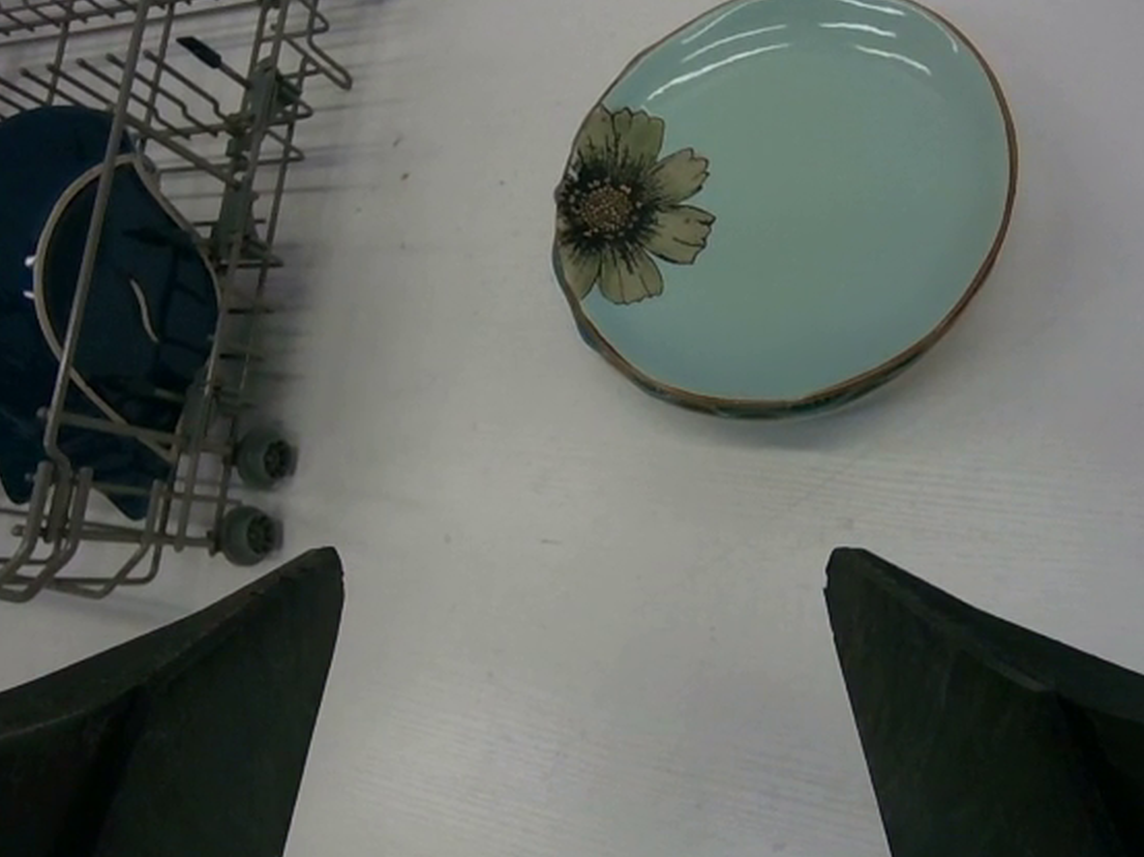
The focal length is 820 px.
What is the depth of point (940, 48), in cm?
33.7
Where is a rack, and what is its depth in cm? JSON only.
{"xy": [32, 23], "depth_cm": 62.7}
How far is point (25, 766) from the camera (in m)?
0.066
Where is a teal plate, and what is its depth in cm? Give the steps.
Position in the image: (791, 183)
Edges: (637, 381), (937, 14)
Span in the image = sqrt((937 - 637)**2 + (381 - 14)**2) = 474 px
Actual span ~ 19.9 cm
Distance from the camera = focal length * actual span / span in the image = 820 * 19.9 / 474 = 34.4 cm
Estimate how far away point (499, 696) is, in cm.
42.3
